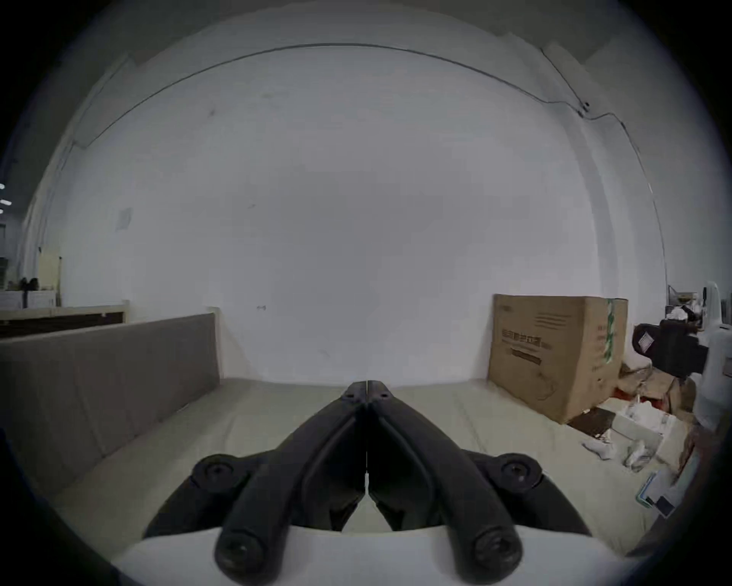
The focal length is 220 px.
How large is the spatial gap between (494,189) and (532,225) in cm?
35.9

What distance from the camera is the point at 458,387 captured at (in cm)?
100.7

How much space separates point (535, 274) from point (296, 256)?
4.722 feet

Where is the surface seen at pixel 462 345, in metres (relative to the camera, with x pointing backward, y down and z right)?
(-1.088, 0.282, 0.522)

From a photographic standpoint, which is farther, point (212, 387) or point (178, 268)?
point (178, 268)

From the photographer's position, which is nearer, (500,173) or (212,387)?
(212,387)

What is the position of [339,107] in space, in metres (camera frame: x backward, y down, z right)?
(-1.026, -1.170, -0.166)

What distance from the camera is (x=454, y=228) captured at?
3.538 ft

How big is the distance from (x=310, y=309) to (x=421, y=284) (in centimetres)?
56.3

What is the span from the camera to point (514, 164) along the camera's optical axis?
3.615 ft

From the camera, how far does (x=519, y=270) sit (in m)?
1.112

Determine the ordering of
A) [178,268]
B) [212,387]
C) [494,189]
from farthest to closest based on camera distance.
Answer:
[494,189], [178,268], [212,387]

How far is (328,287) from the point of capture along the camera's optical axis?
103.4cm

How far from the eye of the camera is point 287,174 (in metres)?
1.011

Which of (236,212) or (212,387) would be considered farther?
(236,212)

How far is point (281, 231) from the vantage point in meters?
1.013

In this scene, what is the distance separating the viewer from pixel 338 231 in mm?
1036

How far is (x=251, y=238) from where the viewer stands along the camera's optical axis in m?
0.998

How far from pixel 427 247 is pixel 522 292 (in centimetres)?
69.0

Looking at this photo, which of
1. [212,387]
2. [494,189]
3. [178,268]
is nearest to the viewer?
[212,387]

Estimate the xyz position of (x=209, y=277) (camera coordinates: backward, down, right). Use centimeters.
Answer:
(-96.9, -8.7, -84.1)

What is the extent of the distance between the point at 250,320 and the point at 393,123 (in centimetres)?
139.7

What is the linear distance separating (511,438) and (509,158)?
1.626m
